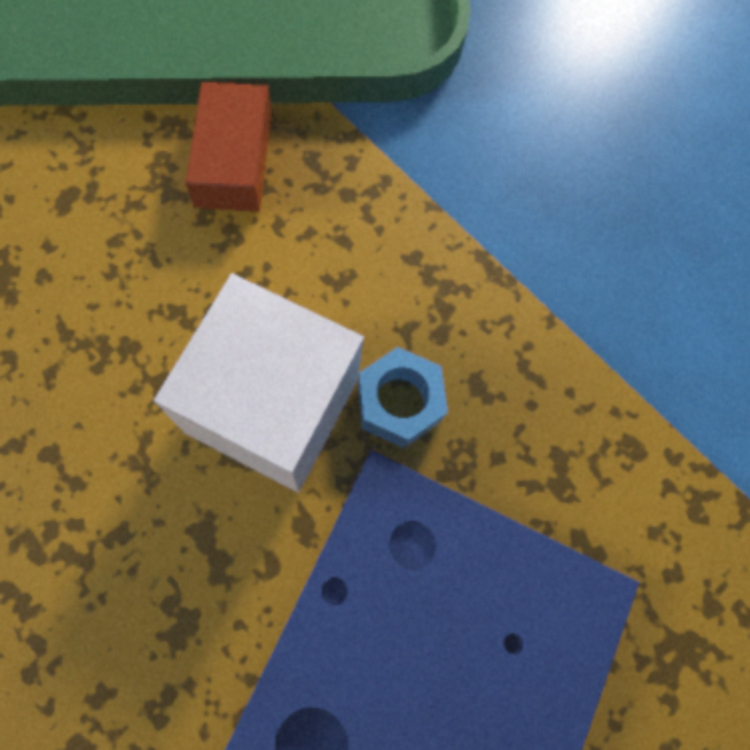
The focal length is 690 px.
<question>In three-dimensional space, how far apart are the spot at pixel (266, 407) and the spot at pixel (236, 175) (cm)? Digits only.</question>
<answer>11.4</answer>
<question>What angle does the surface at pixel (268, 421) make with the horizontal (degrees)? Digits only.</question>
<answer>0</answer>
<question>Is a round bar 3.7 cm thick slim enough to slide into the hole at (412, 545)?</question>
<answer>nope</answer>
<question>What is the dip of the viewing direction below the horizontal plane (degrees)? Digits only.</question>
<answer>73</answer>
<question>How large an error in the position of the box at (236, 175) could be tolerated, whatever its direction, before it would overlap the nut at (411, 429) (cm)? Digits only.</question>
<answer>9.0</answer>
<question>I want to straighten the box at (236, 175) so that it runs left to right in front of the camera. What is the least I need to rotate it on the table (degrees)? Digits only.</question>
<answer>87</answer>
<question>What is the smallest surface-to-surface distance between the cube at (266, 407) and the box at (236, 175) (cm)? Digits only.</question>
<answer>5.4</answer>
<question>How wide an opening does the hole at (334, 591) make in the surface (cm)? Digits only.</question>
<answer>1.0</answer>
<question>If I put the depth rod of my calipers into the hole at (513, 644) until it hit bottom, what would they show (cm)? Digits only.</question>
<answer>0.6</answer>
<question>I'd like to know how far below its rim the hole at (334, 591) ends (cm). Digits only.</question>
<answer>0.4</answer>
